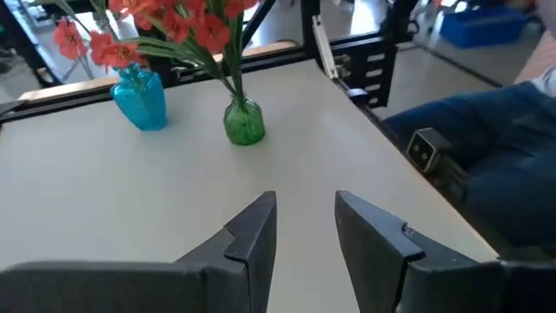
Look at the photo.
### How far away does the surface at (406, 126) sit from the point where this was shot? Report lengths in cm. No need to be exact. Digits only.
73

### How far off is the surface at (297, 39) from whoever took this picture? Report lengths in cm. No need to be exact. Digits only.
75

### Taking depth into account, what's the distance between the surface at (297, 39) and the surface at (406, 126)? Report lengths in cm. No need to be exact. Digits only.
37

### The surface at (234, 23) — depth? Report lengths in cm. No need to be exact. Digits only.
30

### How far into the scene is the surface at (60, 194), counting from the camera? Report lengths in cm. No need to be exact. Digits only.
43

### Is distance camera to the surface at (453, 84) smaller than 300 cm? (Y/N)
Y

